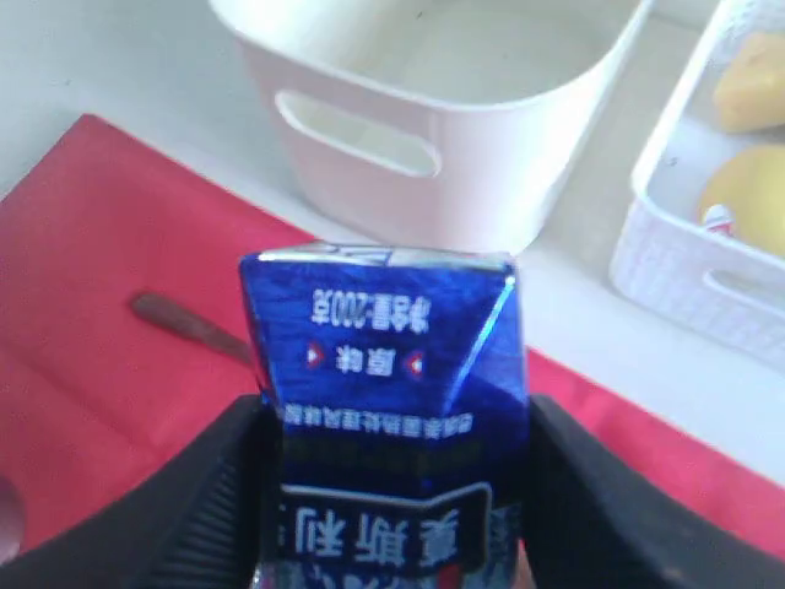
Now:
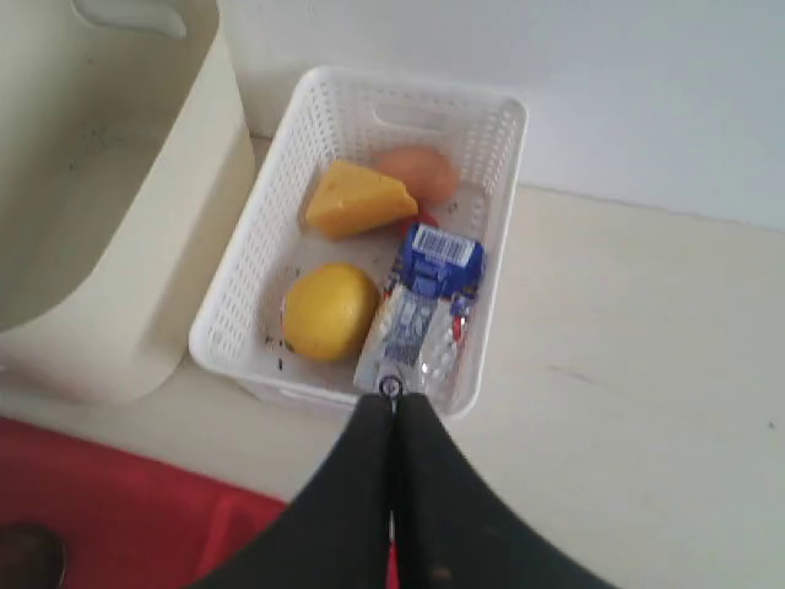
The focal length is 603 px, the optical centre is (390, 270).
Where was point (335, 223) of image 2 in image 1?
[743, 110]
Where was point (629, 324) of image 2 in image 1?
out of view
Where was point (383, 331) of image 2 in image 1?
out of view
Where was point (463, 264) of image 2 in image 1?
out of view
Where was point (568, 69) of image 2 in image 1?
out of view
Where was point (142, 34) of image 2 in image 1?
out of view
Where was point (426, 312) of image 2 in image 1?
out of view
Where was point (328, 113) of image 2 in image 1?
out of view
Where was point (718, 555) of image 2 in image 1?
out of view
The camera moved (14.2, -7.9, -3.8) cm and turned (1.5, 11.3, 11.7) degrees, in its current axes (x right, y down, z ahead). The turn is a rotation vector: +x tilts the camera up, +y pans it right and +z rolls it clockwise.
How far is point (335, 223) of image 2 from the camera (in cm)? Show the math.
Same point in image 1: (743, 110)
Lens distortion: small
With the camera's turn undone = (743, 110) rotated by (-1.5, -11.3, -11.7) degrees = (564, 88)
Disparity in x = 564 - 335 = 229 px
Pixels from centre = 564 - 390 = 174 px
Depth = (focal length * move right - pixels from centre * move ahead) / disparity = (603 * 14.2 - 174 * (-3.8)) / 229 = (8562.6 - (-661.2)) / 229 = 9223.8 / 229 = 40.3 cm
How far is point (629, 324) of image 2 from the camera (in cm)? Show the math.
Same point in image 1: out of view, so can't triangulate
Depth ~ 39.2 cm
